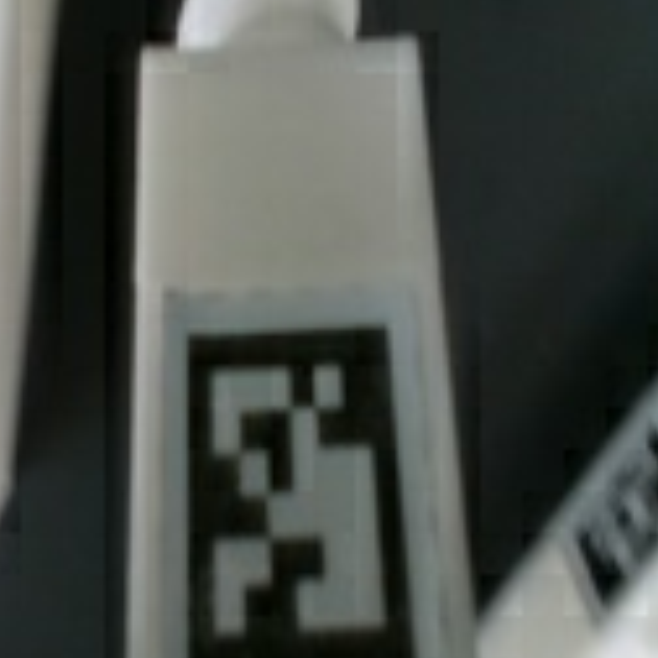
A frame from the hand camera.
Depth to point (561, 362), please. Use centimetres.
17.8 cm.
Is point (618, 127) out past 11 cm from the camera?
Yes.
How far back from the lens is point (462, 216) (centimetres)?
17.2 cm.
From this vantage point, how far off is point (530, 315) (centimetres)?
17.6 cm.
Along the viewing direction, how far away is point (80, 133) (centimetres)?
16.6 cm.
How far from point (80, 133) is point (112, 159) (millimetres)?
7 mm.
